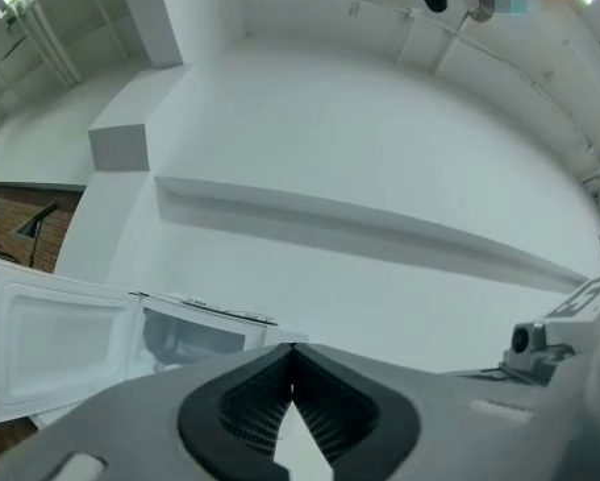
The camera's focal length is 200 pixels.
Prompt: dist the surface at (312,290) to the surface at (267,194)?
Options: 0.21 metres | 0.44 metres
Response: 0.44 metres

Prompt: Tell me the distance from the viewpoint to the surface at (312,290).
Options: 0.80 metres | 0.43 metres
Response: 0.80 metres

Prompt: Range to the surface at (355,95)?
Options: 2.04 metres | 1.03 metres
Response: 1.03 metres

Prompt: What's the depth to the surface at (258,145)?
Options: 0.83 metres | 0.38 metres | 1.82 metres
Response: 0.83 metres

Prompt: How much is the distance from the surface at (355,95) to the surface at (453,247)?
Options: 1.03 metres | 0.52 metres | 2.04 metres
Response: 1.03 metres

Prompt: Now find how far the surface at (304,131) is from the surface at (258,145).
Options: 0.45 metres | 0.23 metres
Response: 0.23 metres

